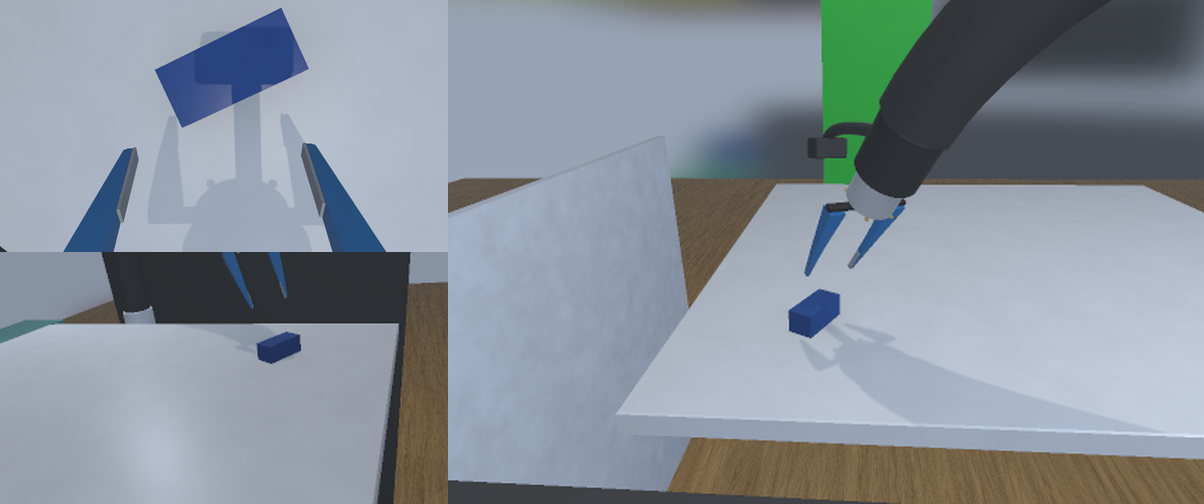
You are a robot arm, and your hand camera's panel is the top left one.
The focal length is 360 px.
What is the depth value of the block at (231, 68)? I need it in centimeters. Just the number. 19.0
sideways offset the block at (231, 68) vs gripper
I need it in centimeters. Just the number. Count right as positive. +0.8
